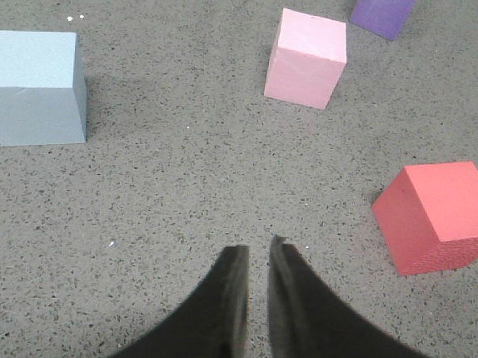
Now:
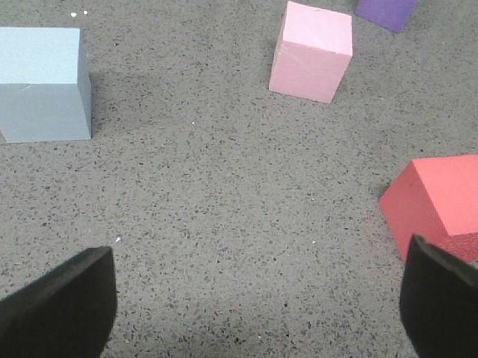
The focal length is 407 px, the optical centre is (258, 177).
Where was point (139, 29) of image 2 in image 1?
[135, 34]
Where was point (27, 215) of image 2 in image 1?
[20, 218]
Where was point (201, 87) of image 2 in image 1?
[196, 92]
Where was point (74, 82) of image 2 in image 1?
[70, 85]
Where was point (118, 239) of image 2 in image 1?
[112, 243]
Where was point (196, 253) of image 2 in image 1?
[189, 258]
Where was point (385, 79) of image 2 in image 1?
[378, 86]
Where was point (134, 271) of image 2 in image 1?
[127, 276]
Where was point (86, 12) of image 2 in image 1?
[82, 16]
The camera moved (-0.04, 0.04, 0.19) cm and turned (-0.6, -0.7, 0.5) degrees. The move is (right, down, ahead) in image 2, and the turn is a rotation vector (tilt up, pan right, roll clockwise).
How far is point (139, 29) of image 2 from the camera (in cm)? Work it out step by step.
Same point in image 1: (135, 34)
Lens distortion: small
With the camera's turn undone = (135, 34) rotated by (0.6, 0.7, -0.5) degrees = (139, 31)
Disparity in y = 31 - 29 = 2 px, too small to triangulate
Estimated depth: about 41.3 cm
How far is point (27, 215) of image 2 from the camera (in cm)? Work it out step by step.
Same point in image 1: (20, 218)
Lens distortion: small
With the camera's turn undone = (20, 218) rotated by (0.6, 0.7, -0.5) degrees = (27, 215)
Disparity in x = 27 - 27 = 0 px, too small to triangulate
Estimated depth: about 28.4 cm
